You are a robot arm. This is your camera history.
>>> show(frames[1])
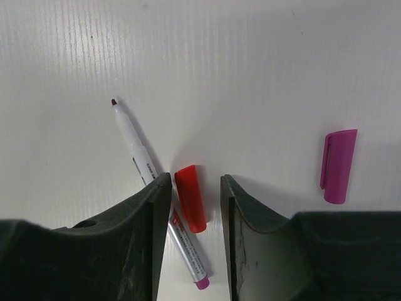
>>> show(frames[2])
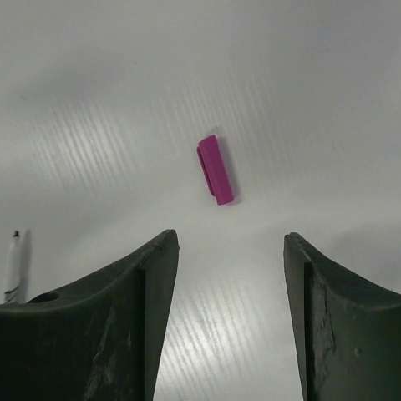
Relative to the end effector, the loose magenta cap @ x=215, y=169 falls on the left.
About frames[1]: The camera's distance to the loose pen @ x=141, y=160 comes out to 15 cm.
